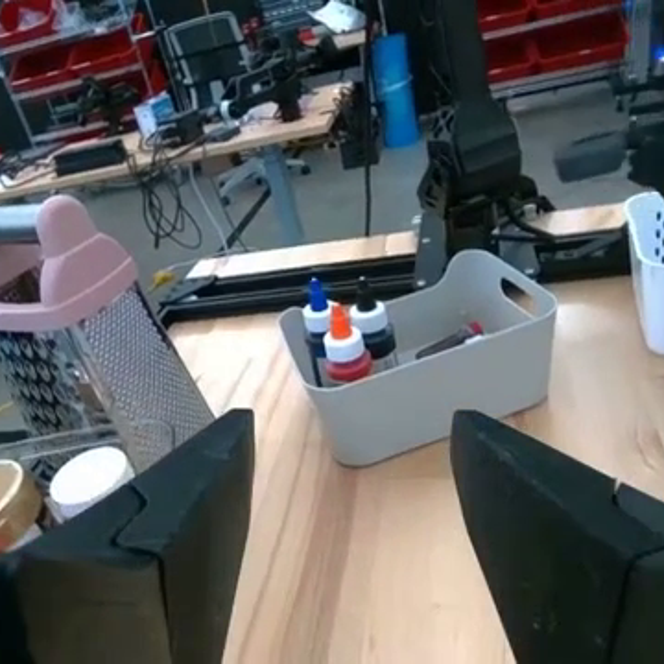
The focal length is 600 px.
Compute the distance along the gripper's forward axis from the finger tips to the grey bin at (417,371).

The grey bin at (417,371) lies ahead of the gripper tips, along the gripper axis, by 27.7 cm.

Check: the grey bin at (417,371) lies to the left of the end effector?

no

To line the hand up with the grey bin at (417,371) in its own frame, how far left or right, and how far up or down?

In the gripper's frame, pointing the fingers straight at the grey bin at (417,371) calls for a shift of 6.7 cm right and 10.5 cm down.

